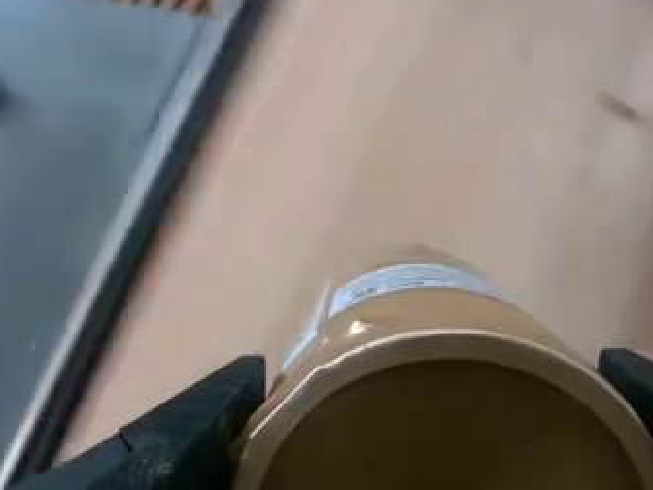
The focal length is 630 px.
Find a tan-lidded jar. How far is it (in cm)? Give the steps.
Pixel: (451, 489)
Edges: (243, 431), (646, 431)
Size in the image = 646 - 243 = 403 px
Actual size ≈ 5.0 cm
Distance = focal length × actual size / size in the image = 630 × 5.0 / 403 = 7.8 cm
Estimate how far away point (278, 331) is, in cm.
48.3
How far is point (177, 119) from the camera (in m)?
0.540
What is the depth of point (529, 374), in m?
0.078
